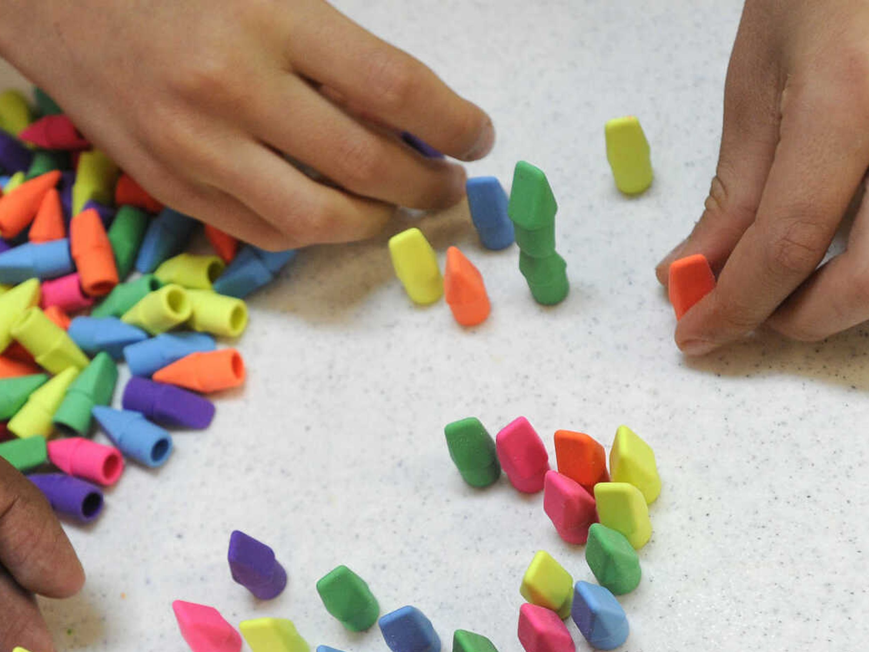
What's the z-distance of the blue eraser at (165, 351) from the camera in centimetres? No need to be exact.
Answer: 44
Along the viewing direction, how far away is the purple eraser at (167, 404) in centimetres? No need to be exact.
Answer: 43
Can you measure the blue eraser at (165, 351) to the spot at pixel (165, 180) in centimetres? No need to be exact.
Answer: 5
